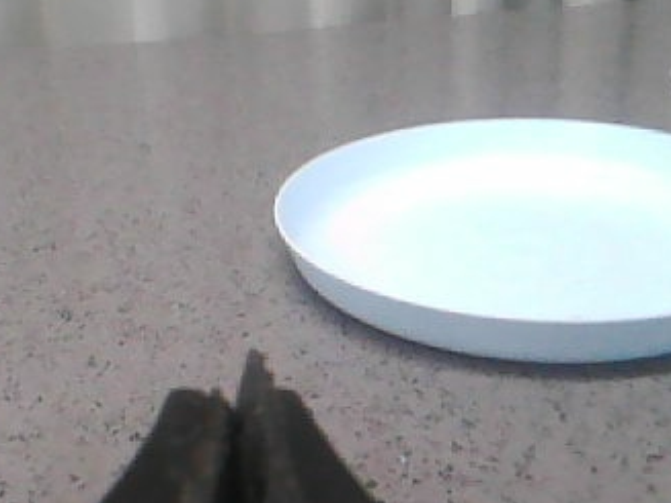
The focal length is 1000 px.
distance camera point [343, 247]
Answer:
about 38.9 centimeters
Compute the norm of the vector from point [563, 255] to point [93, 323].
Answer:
about 17.0 centimeters
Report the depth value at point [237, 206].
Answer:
about 43.2 centimeters
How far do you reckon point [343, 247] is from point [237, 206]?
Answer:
about 6.5 centimeters
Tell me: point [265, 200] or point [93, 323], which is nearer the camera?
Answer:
point [93, 323]
